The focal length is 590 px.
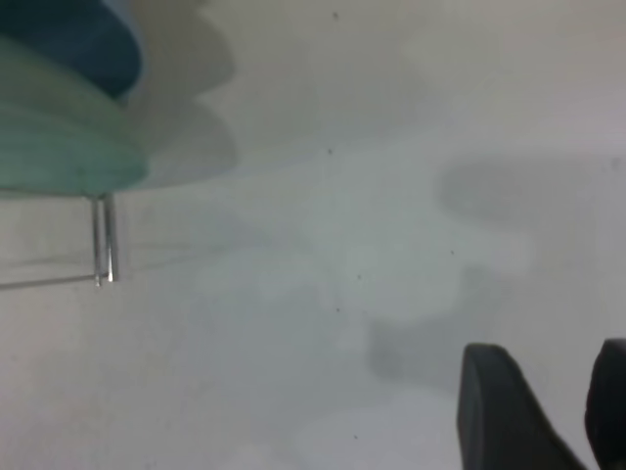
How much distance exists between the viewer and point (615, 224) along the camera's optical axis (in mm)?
255

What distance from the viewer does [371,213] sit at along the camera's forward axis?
0.27 metres

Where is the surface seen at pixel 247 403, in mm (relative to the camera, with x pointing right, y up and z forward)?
(-28, -76, 278)

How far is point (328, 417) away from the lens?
0.893 feet

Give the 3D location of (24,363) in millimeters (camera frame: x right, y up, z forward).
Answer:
(-138, -61, 294)

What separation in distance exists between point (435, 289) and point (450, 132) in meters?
0.07

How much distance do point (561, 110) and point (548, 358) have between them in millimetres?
107

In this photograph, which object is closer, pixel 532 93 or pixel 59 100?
pixel 59 100

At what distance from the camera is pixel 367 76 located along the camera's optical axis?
0.27 metres

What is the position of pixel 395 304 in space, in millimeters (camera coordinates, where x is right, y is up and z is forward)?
(40, -29, 268)

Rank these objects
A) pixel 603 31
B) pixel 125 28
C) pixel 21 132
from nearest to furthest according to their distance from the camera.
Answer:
pixel 21 132 < pixel 125 28 < pixel 603 31

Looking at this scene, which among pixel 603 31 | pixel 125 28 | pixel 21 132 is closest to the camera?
pixel 21 132

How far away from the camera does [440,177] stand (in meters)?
0.27

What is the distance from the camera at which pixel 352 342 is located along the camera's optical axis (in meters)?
0.27

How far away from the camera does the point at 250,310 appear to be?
27.8cm

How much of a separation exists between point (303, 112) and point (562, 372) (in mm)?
162

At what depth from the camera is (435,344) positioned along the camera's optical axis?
26.6 centimetres

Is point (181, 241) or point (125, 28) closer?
point (125, 28)

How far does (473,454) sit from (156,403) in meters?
0.21

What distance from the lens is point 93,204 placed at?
289 millimetres

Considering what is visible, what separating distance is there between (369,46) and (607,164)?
0.378 feet

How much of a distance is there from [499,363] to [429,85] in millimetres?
181

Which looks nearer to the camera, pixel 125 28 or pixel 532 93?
pixel 125 28
